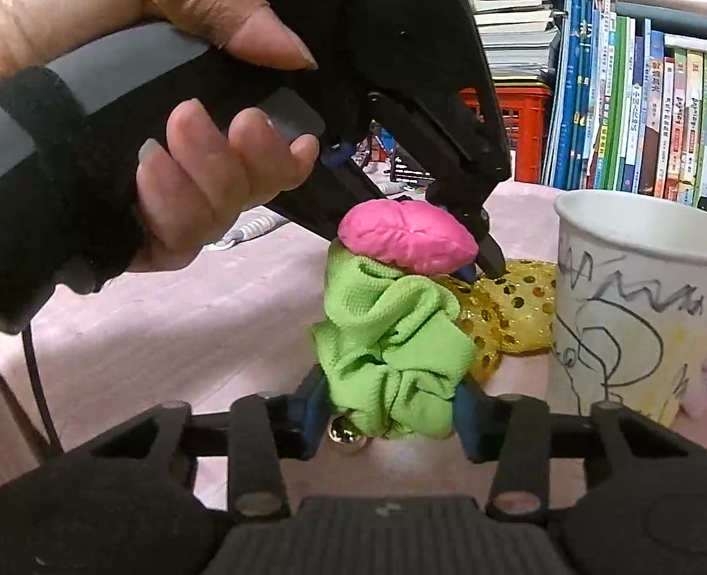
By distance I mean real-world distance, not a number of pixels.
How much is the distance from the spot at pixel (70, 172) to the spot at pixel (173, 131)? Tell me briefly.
Estimated: 1.1 inches.
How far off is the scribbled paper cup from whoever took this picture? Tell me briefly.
Close to 4.4 inches.
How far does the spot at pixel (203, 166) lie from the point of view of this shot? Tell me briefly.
Looks like 4.0 inches.
